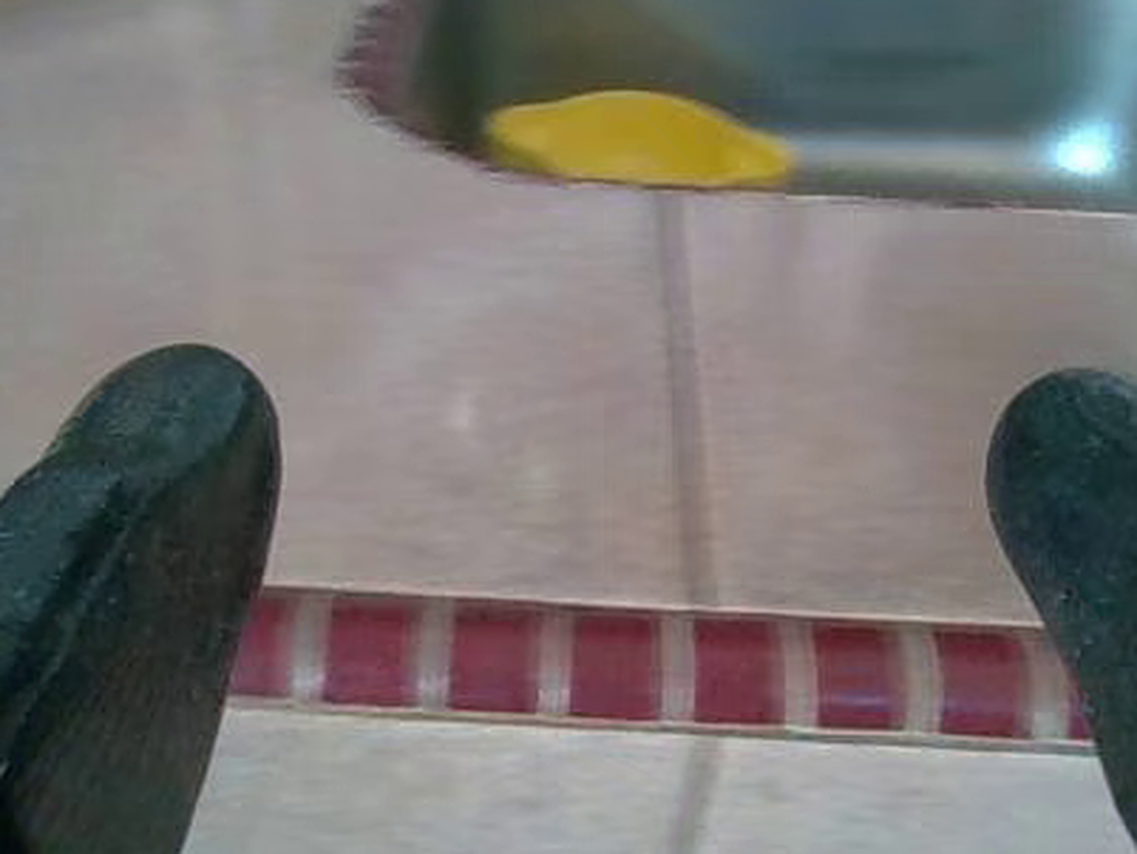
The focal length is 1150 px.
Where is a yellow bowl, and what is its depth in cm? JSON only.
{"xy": [619, 134], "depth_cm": 57.1}
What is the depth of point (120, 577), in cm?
6.8
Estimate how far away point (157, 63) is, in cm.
35.4
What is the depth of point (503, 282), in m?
0.261
